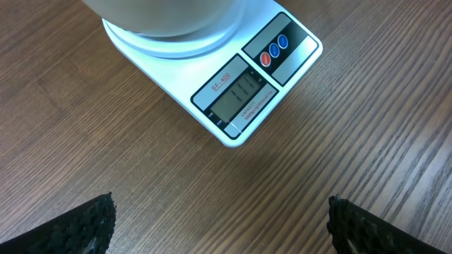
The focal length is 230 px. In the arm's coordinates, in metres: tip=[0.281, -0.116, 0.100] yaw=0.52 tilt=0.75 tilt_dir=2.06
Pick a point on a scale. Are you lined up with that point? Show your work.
Scale: at (240, 99)
Spot straight below the gripper: (221, 202)
Gap right in the image ≈ 0.015 m
Gap up in the image ≈ 0.091 m
Image right, in the arm's axes = (cos(yaw), sin(yaw)) = (cos(0.52), sin(0.52)) = (0.868, 0.497)
Image up, in the arm's axes = (-sin(yaw), cos(yaw)) = (-0.497, 0.868)
Move = gap right × image right + gap up × image up = 0.015 × (0.868, 0.497) + 0.091 × (-0.497, 0.868) = (-0.032, 0.086) m
New position = tip + move = (0.281, -0.116) + (-0.032, 0.086) = (0.249, -0.030) m
Length of the move = √((-0.032)² + 0.086²) = 0.092 m
Lined up (within 0.02 m)? 0.092 ≥ 0.02, so no
